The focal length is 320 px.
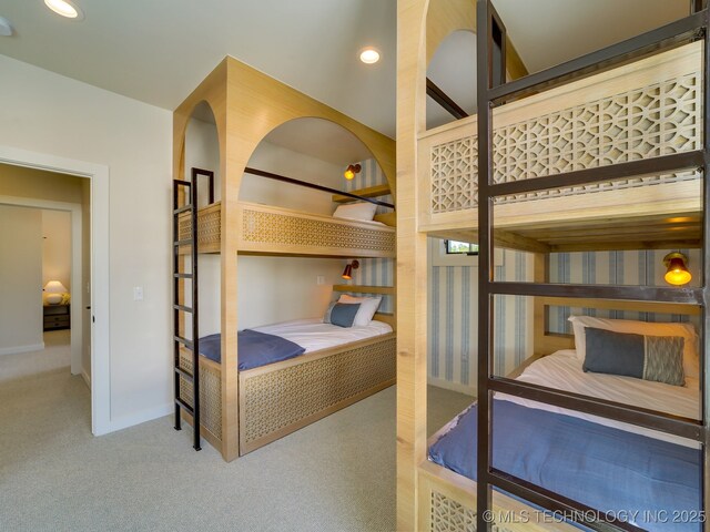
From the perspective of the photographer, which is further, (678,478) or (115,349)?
(115,349)

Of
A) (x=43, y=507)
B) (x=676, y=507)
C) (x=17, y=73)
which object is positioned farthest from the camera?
(x=17, y=73)

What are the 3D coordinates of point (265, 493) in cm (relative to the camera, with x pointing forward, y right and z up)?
(194, -54, -138)

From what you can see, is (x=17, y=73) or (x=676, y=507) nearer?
(x=676, y=507)

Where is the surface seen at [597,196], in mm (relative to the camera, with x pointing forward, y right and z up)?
(906, 686, 196)

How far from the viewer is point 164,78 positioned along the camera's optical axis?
247 centimetres

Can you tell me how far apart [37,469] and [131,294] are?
132 centimetres

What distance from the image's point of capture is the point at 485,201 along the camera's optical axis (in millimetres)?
995

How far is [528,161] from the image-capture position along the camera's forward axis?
3.29ft

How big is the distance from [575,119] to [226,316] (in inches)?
85.9

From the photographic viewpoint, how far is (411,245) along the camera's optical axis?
50.9 inches

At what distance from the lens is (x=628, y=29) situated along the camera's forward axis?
1.98 meters

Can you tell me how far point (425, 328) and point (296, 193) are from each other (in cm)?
328

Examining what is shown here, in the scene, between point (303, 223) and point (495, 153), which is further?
point (303, 223)

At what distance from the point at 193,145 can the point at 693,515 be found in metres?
3.98

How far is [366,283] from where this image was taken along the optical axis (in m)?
4.45

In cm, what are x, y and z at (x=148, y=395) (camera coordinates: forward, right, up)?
(290, -188, -117)

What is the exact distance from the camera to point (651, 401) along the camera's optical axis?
65.7 inches

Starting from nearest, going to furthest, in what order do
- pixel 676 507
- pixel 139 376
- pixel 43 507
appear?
pixel 676 507 < pixel 43 507 < pixel 139 376

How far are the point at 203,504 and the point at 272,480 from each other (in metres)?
0.40

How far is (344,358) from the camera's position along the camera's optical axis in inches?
123

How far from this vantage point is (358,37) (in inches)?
79.1

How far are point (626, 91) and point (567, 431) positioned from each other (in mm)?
1305
